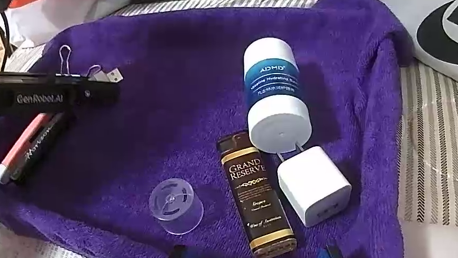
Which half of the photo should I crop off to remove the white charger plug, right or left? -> Right.
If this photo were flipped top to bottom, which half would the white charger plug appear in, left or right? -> Right.
